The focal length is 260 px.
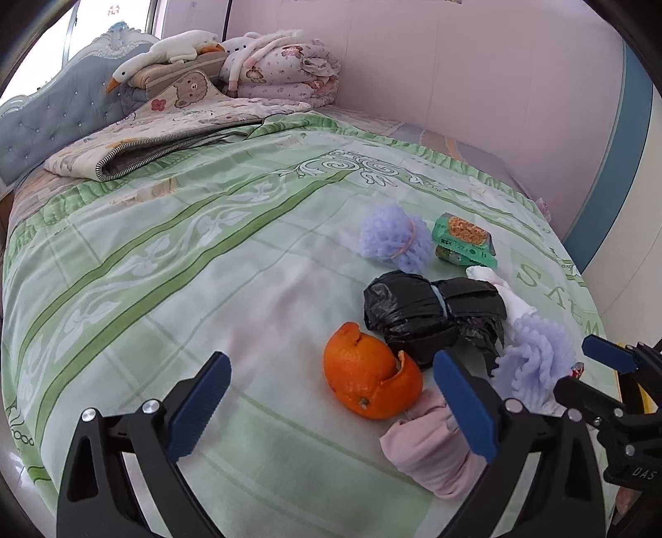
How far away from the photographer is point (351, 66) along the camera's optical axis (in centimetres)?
120.3

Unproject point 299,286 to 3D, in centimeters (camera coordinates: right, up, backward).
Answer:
(-2.5, -0.4, -19.9)

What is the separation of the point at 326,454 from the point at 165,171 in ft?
1.547

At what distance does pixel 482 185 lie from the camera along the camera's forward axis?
54.0 centimetres

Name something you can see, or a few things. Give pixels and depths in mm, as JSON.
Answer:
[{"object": "orange peel", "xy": [368, 373], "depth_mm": 122}, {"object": "black plastic bag", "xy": [430, 311], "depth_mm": 154}]

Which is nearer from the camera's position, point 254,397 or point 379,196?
point 254,397

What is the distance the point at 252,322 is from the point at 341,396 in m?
0.079

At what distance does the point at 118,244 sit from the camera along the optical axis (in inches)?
7.56

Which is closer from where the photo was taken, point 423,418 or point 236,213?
point 423,418

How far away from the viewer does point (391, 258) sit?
8.97 inches

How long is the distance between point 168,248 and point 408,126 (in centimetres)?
143.0

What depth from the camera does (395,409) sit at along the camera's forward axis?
12.1 cm

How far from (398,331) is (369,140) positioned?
0.708 meters

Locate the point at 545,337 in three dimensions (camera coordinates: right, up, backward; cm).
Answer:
(13.7, -3.6, -11.7)

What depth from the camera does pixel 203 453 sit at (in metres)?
0.096

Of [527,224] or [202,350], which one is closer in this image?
[202,350]

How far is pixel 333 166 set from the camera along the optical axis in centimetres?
42.5

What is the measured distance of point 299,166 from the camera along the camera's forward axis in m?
0.406
